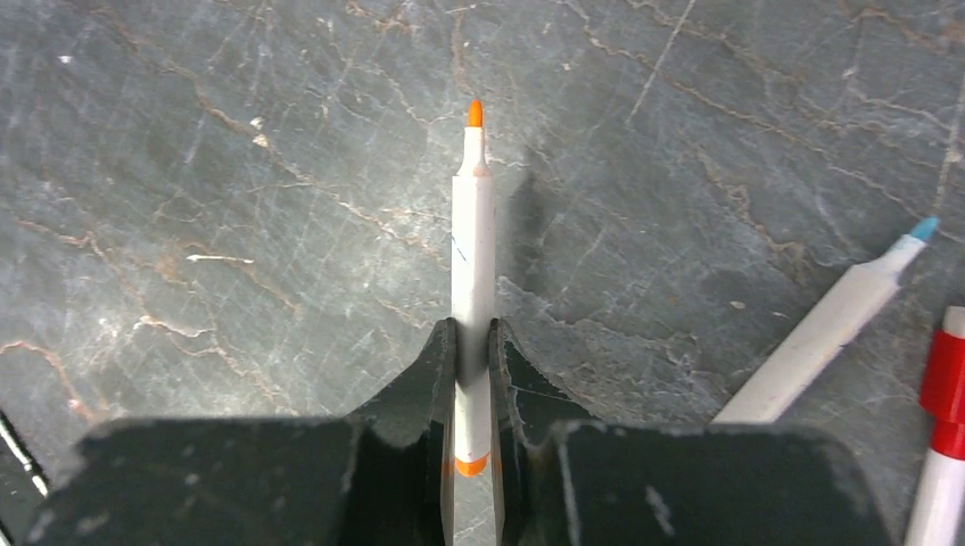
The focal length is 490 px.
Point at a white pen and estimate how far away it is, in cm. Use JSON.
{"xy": [473, 205], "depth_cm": 13.6}
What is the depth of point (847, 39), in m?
0.140
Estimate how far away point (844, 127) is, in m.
0.142
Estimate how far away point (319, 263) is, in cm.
19.3
